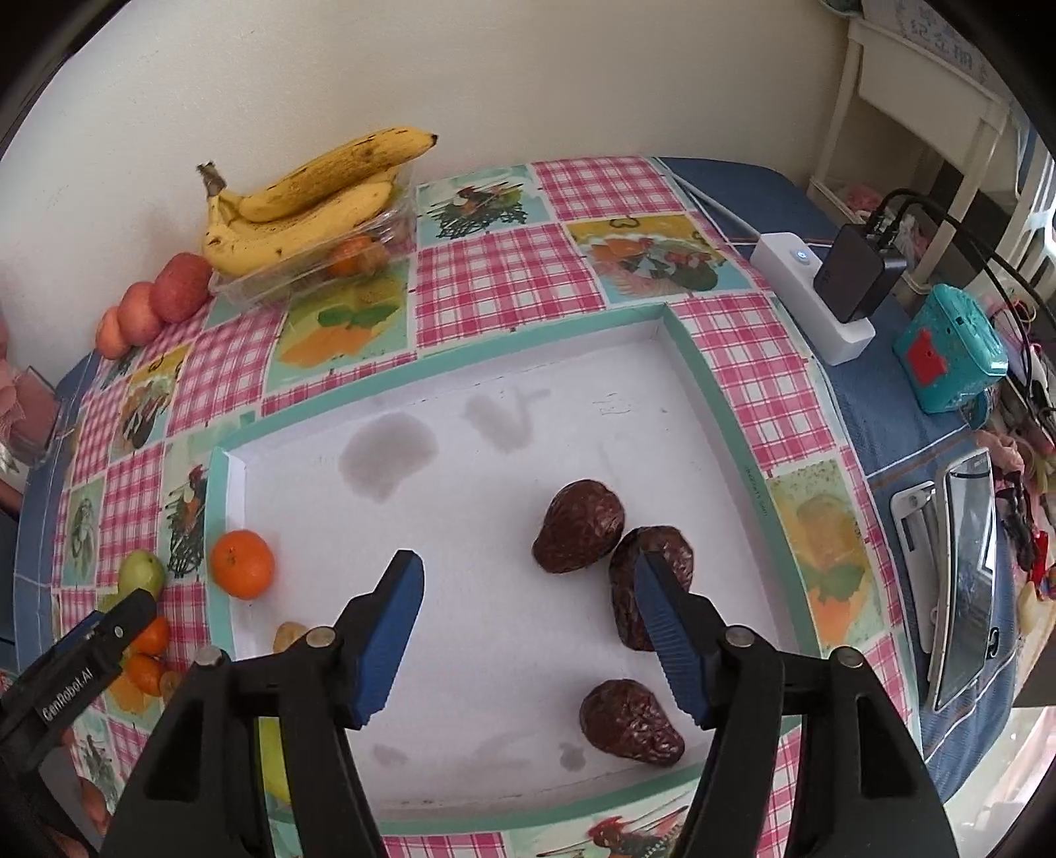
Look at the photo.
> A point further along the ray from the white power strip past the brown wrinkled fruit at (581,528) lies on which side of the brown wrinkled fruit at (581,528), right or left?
Left
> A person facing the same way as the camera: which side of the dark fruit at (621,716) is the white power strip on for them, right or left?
Right
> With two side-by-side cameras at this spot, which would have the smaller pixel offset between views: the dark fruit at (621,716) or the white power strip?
The white power strip
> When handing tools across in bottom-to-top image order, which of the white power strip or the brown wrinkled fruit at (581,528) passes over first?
The brown wrinkled fruit
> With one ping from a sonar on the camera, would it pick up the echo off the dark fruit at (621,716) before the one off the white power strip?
Yes
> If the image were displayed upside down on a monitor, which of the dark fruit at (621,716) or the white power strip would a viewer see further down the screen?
The white power strip
